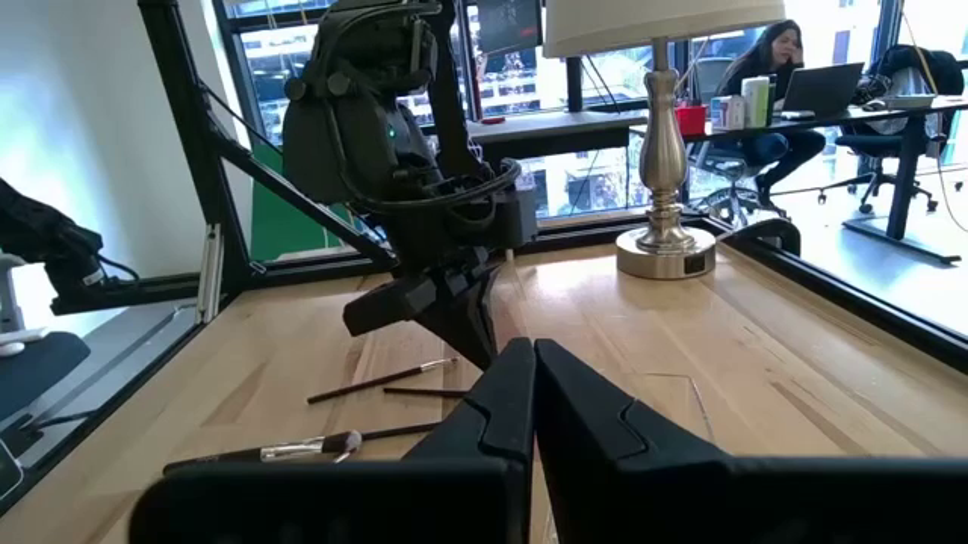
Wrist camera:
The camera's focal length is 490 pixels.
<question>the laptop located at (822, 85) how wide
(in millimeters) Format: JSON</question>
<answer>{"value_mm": 344}</answer>
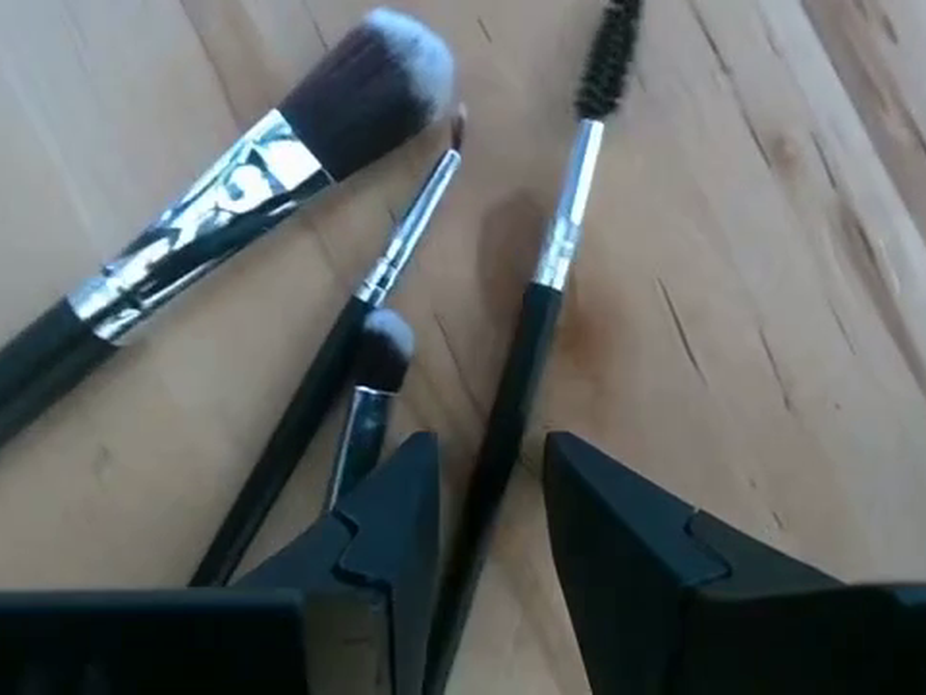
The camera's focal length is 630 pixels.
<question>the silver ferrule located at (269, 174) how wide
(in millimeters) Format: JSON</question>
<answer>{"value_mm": 12}</answer>
